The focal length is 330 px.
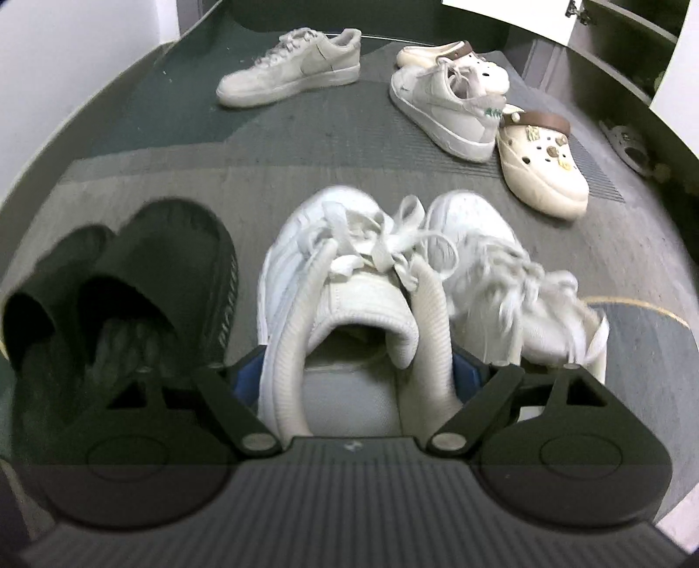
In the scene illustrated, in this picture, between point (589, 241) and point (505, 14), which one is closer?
point (589, 241)

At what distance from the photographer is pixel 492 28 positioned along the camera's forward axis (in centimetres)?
74.5

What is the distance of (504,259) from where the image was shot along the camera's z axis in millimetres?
204

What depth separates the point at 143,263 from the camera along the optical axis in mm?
196

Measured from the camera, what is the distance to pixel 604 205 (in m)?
0.432

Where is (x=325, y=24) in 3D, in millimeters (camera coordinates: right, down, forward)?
(-92, -748, 767)

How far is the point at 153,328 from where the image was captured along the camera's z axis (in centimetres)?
21.2

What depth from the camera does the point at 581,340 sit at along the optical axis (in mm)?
149

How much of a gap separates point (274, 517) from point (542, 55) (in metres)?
1.068

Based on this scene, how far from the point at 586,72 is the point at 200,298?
1105mm

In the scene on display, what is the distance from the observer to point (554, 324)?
158mm

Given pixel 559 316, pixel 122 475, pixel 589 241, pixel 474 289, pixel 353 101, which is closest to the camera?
pixel 122 475

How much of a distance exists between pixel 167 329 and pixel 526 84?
3.335ft

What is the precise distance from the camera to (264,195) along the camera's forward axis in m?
0.354

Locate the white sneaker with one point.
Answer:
(331,284)

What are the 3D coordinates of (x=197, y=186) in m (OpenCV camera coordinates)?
(-0.193, -0.106, 0.355)

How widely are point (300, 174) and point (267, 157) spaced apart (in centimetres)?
5.7

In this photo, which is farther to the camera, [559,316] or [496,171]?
[496,171]
